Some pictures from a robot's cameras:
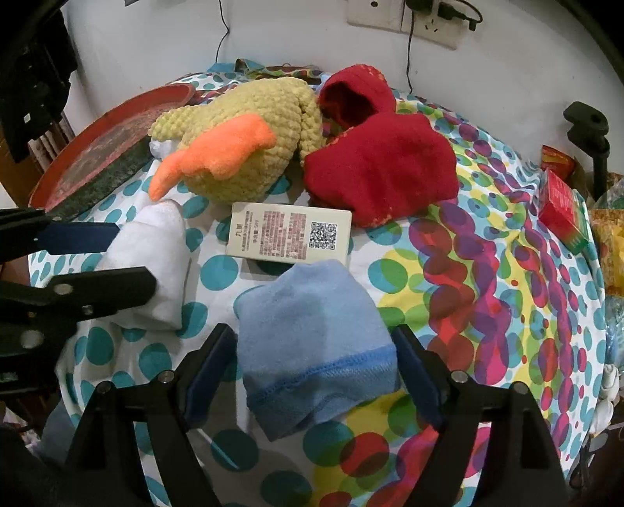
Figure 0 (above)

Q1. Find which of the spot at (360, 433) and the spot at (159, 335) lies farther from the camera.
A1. The spot at (159, 335), I'd say.

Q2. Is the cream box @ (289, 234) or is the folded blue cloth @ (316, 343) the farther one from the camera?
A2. The cream box is the farther one.

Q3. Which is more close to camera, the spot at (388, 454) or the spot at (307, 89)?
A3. The spot at (388, 454) is nearer the lens.

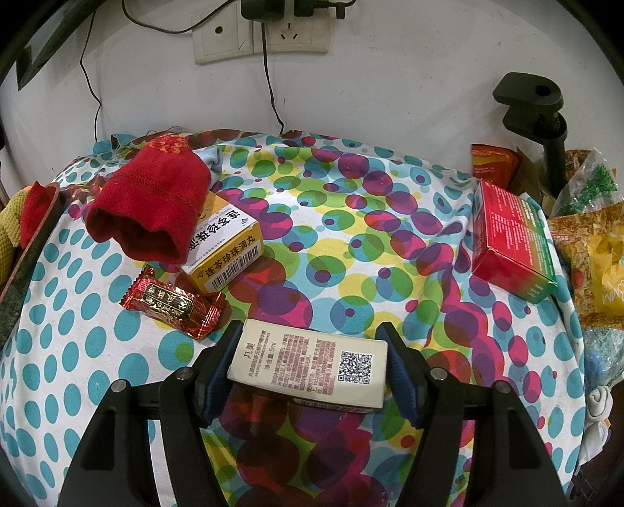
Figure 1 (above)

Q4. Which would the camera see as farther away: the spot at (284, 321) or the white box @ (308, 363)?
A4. I'd go with the spot at (284, 321).

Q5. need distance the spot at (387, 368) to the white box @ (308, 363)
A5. Looks like 3.4cm.

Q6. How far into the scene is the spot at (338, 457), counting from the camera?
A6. It's roughly 9.4cm from the lens.

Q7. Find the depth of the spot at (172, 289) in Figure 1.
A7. The spot at (172, 289) in Figure 1 sits about 12.9cm away.

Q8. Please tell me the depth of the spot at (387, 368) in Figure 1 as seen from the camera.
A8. Its depth is about 9.2cm.

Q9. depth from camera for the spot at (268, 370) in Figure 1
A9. The depth is 8.4cm.

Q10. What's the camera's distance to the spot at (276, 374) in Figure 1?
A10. I'd say 8.4cm.

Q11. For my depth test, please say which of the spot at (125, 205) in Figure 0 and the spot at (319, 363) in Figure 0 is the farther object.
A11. That would be the spot at (125, 205) in Figure 0.

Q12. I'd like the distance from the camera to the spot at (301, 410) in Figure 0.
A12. The spot at (301, 410) in Figure 0 sits about 8.7cm away.

